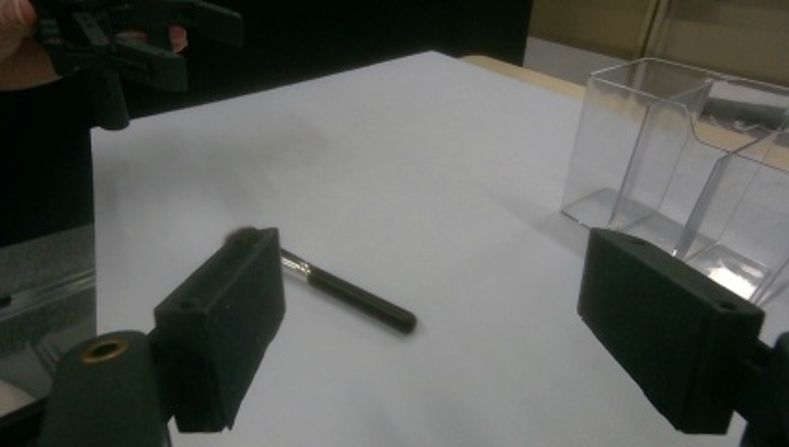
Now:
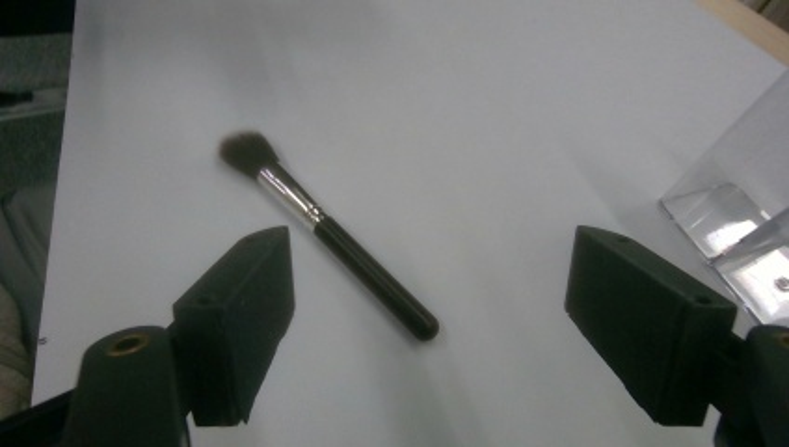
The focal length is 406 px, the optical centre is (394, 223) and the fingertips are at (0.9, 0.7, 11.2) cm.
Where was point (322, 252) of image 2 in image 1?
[317, 295]
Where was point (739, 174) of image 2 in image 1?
[607, 179]
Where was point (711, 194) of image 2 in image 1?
[596, 198]
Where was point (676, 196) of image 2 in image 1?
[569, 204]
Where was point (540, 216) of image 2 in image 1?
[476, 236]
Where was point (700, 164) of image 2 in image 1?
[572, 177]
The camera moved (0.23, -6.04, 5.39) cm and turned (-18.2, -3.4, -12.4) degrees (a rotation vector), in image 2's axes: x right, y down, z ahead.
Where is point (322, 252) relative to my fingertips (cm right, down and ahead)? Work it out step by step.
In image 1: (317, 295)
Lens distortion: small
With the camera's turn undone = (317, 295) rotated by (18.2, 3.4, 12.4) degrees = (342, 150)
Disparity in y = 150 - 252 = -102 px
Pixels from centre = 150 - 223 = -73 px
Depth = (focal length * move down - pixels from centre * move ahead) / disparity = (406 * (-6.04) - (-73) * 5.39) / (-102) = (-2452.24 - (-393.47)) / (-102) = -2058.77 / (-102) = 20.2 cm
Right of the camera = (x - centre x) * depth / focal length = (322 - 394) * 20.2 / 406 = -3.6 cm
Down from the camera = (y - centre y) * depth / focal length = (252 - 223) * 20.2 / 406 = 1.4 cm
Offset = (right, down, depth) - fingertips = (-3.6, 1.4, 20.2) - (0.9, 0.7, 11.2) = (-4.5, 0.7, 9.0) cm
Between the fingers? no
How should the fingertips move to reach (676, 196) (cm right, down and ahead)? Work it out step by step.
In image 1: (569, 204)
Lens distortion: small
With the camera's turn undone = (569, 204) rotated by (18.2, 3.4, 12.4) degrees = (623, 112)
Disparity in y = 112 - 196 = -84 px
Pixels from centre = 112 - 223 = -111 px
Depth = (focal length * move down - pixels from centre * move ahead) / disparity = (406 * (-6.04) - (-111) * 5.39) / (-84) = (-2452.24 - (-598.29)) / (-84) = -1853.95 / (-84) = 22.1 cm
Right of the camera ~ 15.6 cm
Down from the camera ~ -1.5 cm
Offset = (right, down, depth) - fingertips = (15.6, -1.5, 22.1) - (0.9, 0.7, 11.2) = (14.7, -2.2, 10.9) cm
Between the fingers? no
